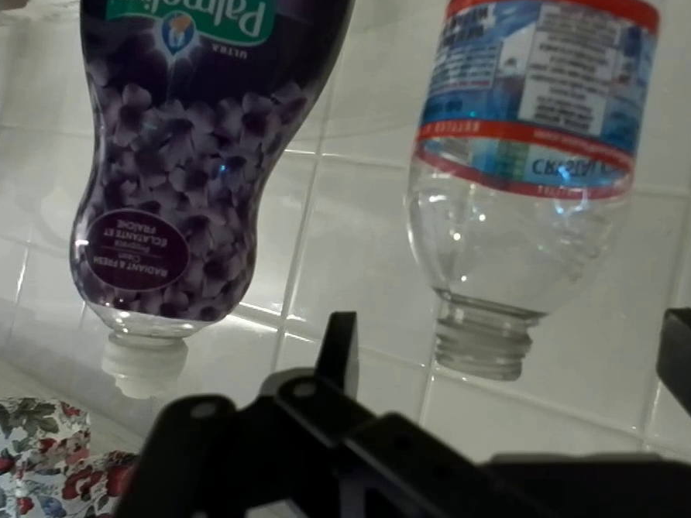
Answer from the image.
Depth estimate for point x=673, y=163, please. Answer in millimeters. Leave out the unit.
244

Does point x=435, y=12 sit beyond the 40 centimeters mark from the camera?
No.

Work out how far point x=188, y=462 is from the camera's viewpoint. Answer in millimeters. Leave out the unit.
95

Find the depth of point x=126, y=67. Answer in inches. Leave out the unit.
8.3

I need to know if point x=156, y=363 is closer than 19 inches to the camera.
Yes.

